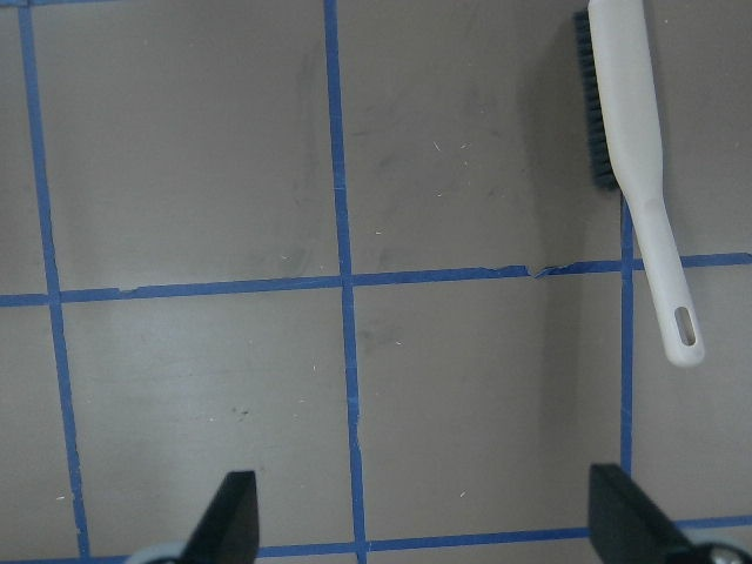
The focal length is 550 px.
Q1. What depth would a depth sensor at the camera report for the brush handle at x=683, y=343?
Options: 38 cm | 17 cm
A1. 38 cm

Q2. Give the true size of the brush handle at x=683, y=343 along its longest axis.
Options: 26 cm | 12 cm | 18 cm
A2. 12 cm

